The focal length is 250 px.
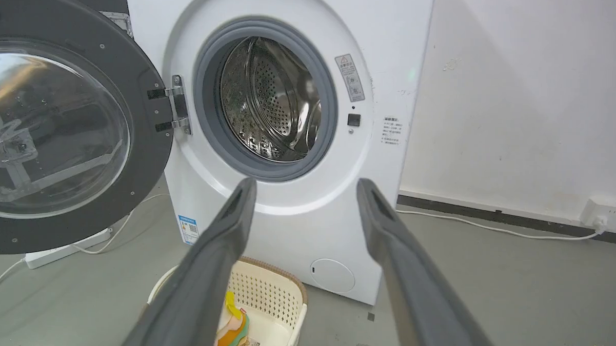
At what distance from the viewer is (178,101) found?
0.576 m

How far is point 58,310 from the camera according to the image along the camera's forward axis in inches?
24.12

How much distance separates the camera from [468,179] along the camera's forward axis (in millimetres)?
939

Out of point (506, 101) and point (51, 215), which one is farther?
point (506, 101)

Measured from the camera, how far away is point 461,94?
0.834 meters

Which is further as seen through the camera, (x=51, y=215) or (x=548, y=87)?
(x=548, y=87)

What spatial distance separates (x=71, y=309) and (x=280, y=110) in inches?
33.12

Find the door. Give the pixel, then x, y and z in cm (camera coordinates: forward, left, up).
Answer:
(50, 127), at (40.4, 44.5, 7.8)

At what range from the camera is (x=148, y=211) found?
101.8cm

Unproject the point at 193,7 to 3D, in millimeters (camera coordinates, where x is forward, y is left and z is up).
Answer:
(471, 224, 324)

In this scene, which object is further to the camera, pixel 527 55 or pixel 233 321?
pixel 527 55

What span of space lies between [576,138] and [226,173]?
106.6 centimetres

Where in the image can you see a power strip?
[66,250]

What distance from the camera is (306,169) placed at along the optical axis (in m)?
0.544

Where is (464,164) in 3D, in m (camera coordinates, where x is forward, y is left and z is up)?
(0.922, -0.568, 0.031)

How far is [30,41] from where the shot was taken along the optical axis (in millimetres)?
360

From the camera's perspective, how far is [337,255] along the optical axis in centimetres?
59.2

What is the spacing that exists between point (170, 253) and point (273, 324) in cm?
43.5

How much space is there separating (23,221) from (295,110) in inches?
29.06
